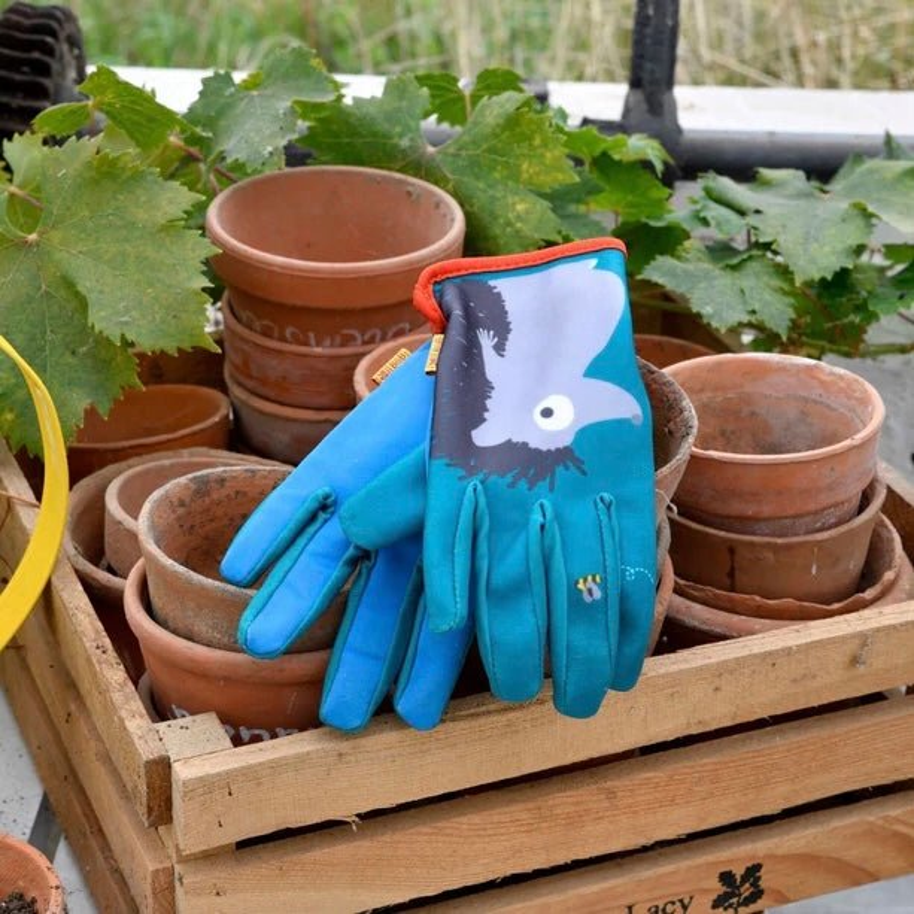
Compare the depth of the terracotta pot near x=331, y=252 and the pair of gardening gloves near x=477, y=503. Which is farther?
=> the terracotta pot
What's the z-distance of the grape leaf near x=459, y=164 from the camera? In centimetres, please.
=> about 137.0 centimetres
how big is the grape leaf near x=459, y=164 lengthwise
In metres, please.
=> about 0.153 metres
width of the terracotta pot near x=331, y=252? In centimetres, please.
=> about 14.7 centimetres
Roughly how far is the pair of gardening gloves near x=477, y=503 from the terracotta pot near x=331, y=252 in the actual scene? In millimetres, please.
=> about 414 millimetres
